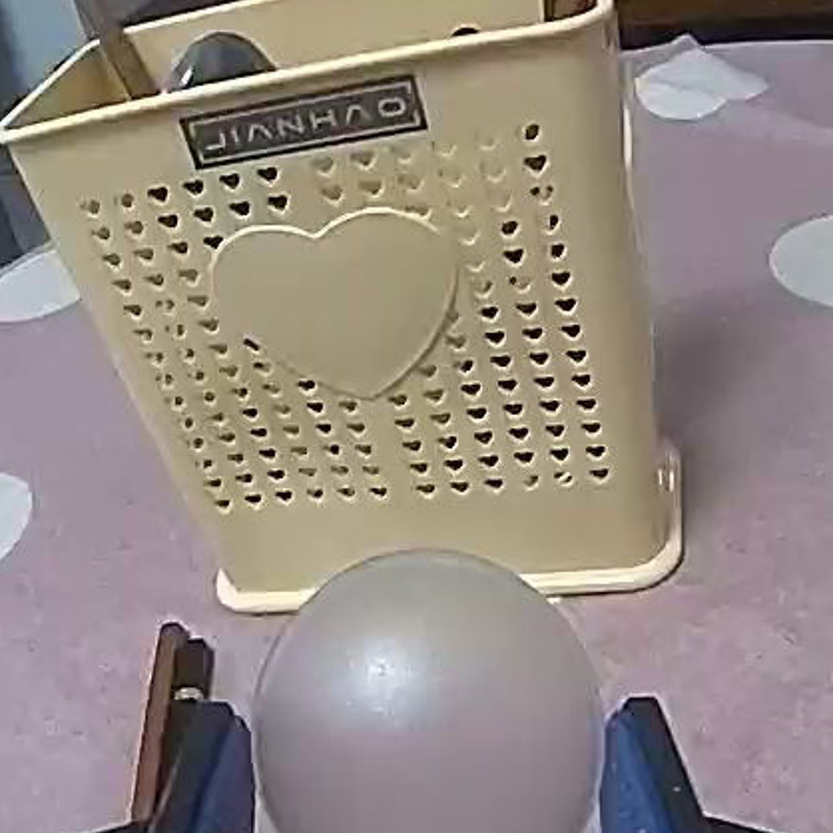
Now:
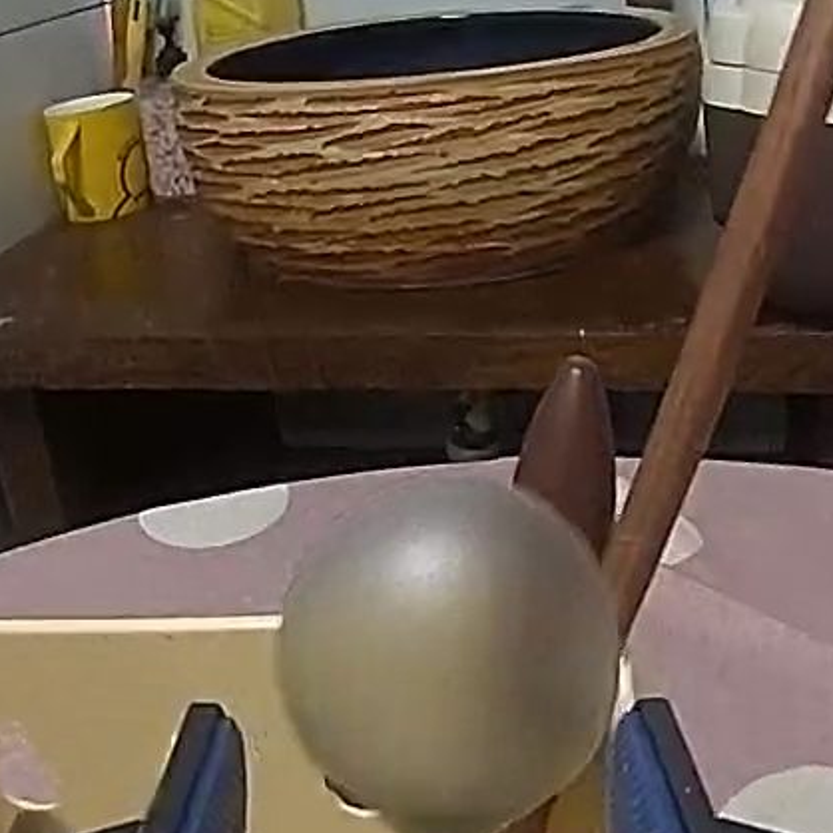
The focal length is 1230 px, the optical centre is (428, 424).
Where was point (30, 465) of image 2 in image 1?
hidden
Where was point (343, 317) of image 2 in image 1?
out of view
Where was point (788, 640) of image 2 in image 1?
out of view
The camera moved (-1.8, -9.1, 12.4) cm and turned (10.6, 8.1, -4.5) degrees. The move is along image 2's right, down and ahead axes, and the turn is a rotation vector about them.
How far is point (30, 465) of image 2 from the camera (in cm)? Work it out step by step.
In image 1: hidden, so can't triangulate
Estimated depth ≈ 87.1 cm
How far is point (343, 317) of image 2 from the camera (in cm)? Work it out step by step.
In image 1: out of view, so can't triangulate
Estimated depth ≈ 76.6 cm
